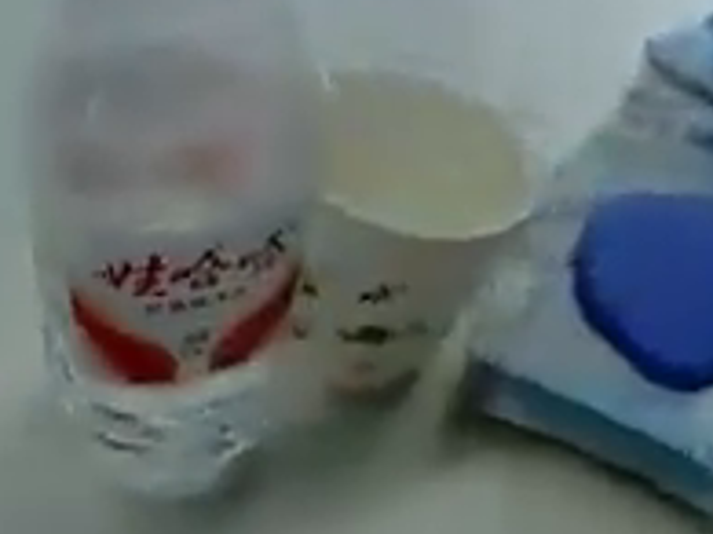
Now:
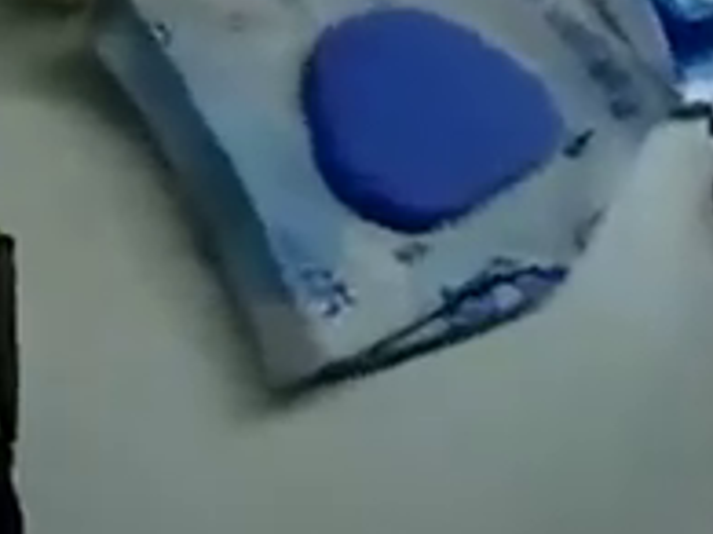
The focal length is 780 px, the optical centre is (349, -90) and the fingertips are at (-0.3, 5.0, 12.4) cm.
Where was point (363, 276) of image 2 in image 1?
out of view
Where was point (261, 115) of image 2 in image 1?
[594, 368]
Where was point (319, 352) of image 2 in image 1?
out of view
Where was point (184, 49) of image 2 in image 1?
[525, 364]
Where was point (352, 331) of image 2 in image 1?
out of view
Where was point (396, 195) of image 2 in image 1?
[700, 359]
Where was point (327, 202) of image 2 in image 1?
[672, 398]
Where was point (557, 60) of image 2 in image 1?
out of view
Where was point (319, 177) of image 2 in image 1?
[653, 383]
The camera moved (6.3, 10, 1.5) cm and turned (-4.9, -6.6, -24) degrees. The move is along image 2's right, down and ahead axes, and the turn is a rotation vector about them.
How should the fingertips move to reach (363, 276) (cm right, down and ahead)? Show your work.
In image 1: out of view, so can't triangulate
Estimated depth ≈ 16.8 cm
Right of the camera ≈ 0.3 cm
Down from the camera ≈ 8.5 cm
From the fingertips = (right, down, depth) - fingertips = (0.3, 8.5, 16.8) - (-0.3, 5.0, 12.4) = (0.6, 3.5, 4.4) cm
Would the fingertips close on that exact spot? no
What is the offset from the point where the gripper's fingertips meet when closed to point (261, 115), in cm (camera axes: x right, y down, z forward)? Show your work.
In image 1: (594, 368)
Lens distortion: too large to triangulate
Estimated depth ≈ 20.3 cm
Right of the camera ≈ -2.4 cm
Down from the camera ≈ 5.5 cm
From the fingertips = (right, down, depth) - fingertips = (-2.4, 5.5, 20.3) - (-0.3, 5.0, 12.4) = (-2.1, 0.5, 7.9) cm
Would the fingertips close on that exact spot? no
